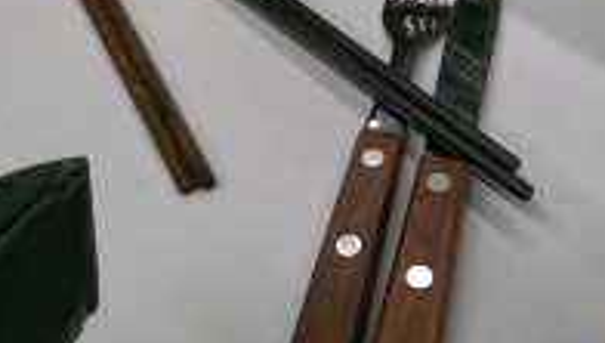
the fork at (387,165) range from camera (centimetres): 16.9
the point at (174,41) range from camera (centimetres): 22.6
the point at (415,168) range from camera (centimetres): 17.9
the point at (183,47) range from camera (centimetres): 22.3
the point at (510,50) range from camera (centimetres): 20.3
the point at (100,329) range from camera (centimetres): 16.3
